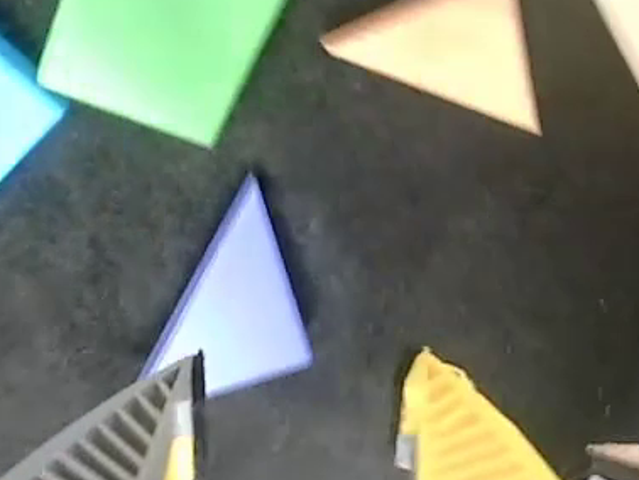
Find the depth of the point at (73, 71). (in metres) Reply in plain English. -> From where the picture was taken, the point at (73, 71) is about 0.135 m away.
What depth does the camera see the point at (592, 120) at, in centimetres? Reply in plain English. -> From the lens, the point at (592, 120) is about 17.5 cm away.
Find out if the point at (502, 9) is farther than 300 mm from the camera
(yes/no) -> no
